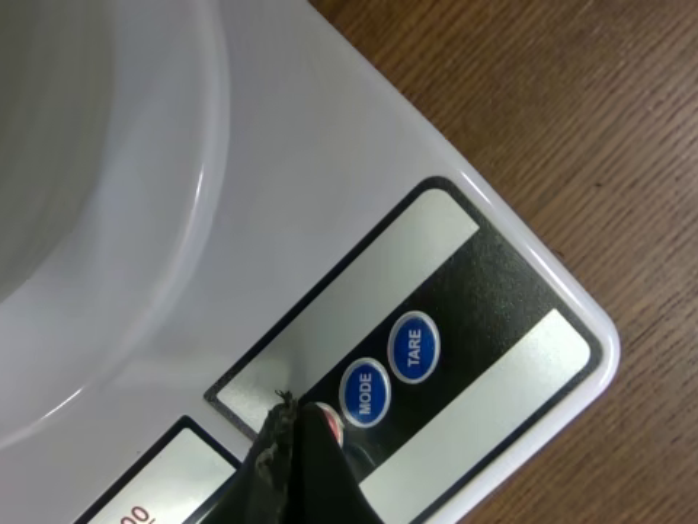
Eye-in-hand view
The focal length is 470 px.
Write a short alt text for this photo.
A black gripper tip reaches over the control panel of a white device on a brown surface.
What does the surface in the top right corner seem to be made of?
It seems to be made of wood, or something with a wood-grain finish.
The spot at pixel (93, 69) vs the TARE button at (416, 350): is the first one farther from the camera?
no
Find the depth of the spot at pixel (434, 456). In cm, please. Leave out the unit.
10.7
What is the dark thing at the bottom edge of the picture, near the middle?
Part of the gripper
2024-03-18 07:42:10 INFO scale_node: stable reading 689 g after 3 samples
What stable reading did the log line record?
The stable reading was 689 g.
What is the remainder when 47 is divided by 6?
The remainder is 5, because 6 times 7 is 42.
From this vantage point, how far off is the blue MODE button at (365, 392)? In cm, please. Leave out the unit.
10.3
